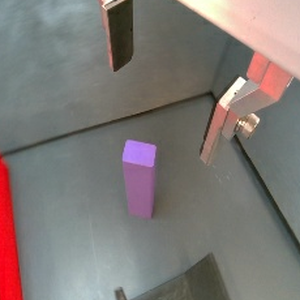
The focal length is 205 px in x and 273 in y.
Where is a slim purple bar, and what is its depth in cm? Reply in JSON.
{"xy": [140, 179], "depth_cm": 21.9}
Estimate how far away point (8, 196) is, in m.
0.285
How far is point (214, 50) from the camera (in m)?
0.376
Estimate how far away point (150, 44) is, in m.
0.349
